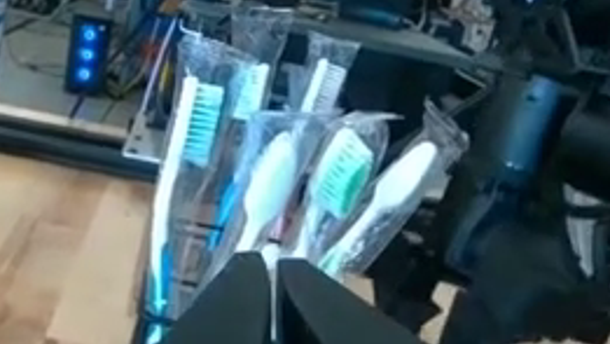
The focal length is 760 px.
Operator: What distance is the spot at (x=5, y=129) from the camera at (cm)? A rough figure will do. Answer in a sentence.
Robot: The range from the camera to the spot at (x=5, y=129) is 70 centimetres.
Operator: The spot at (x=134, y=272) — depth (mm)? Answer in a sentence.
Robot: The spot at (x=134, y=272) lies at roughly 524 millimetres from the camera.
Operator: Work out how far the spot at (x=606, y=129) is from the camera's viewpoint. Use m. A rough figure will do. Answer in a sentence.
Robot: The camera is separated from the spot at (x=606, y=129) by 0.38 metres.
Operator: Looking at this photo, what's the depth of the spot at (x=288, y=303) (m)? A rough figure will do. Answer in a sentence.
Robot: In camera coordinates, the spot at (x=288, y=303) has a depth of 0.09 metres.
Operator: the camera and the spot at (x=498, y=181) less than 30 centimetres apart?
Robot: No
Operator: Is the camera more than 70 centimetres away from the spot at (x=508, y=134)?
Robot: No
